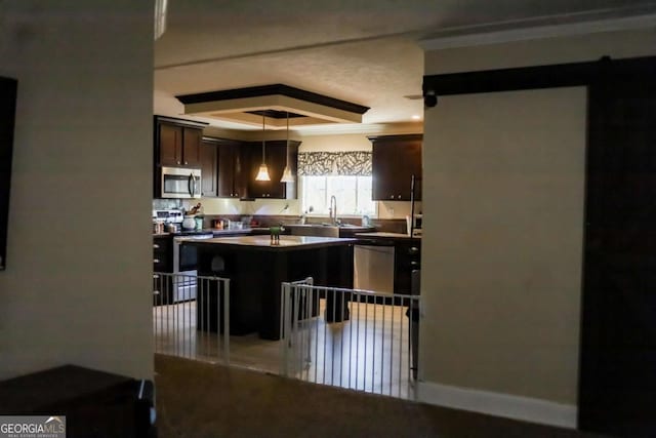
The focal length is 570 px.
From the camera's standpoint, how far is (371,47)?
401cm

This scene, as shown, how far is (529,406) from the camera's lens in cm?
364

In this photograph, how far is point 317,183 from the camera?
9.25 m

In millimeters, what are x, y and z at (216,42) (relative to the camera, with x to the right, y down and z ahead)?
(-768, -1217, 3930)

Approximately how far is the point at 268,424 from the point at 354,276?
4299 millimetres

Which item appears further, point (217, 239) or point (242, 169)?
point (242, 169)

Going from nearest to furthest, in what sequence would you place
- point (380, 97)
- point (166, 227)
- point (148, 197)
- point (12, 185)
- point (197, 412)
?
point (12, 185)
point (148, 197)
point (197, 412)
point (380, 97)
point (166, 227)

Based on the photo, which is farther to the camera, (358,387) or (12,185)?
(358,387)

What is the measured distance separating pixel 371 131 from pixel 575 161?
5.28 meters

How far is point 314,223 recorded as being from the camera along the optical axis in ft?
30.0

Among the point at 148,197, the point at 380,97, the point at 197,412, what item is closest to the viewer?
the point at 148,197

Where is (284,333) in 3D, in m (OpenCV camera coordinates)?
(-0.35, 0.94, 4.64)

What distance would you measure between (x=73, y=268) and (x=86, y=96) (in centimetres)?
74

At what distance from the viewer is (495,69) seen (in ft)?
12.0

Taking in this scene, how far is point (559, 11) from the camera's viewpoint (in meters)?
3.22

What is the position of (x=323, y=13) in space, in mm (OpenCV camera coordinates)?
(-27, -1186, 3293)

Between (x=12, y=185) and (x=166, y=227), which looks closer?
(x=12, y=185)

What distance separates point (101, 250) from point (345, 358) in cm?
293

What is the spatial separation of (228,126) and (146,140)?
6091mm

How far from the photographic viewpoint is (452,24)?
348cm

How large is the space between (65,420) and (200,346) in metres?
3.51

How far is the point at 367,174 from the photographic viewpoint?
8773mm

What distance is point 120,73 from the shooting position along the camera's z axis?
259 centimetres
